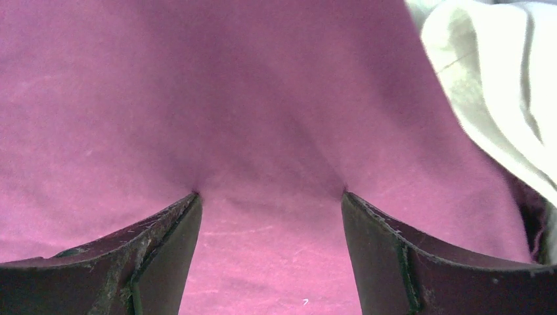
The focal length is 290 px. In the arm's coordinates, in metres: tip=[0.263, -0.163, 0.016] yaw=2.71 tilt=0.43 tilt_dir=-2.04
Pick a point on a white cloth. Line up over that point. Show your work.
White cloth: at (490, 44)
Spot straight below the gripper: (271, 197)
Offset right in the picture ≈ 0.088 m
Offset up in the picture ≈ 0.077 m
Picture right, in the arm's axes = (cos(yaw), sin(yaw)) = (cos(2.71), sin(2.71)) = (-0.908, 0.418)
Picture up, in the arm's axes = (-sin(yaw), cos(yaw)) = (-0.418, -0.908)
Move = offset right × picture right + offset up × picture up = 0.088 × (-0.908, 0.418) + 0.077 × (-0.418, -0.908) = (-0.112, -0.033) m
Goal = tip + move = (0.263, -0.163) + (-0.112, -0.033) = (0.151, -0.196) m
Length of the move = √((-0.112)² + (-0.033)²) = 0.117 m
Already lined up (within 0.02 m)? 0.117 ≥ 0.02, so no
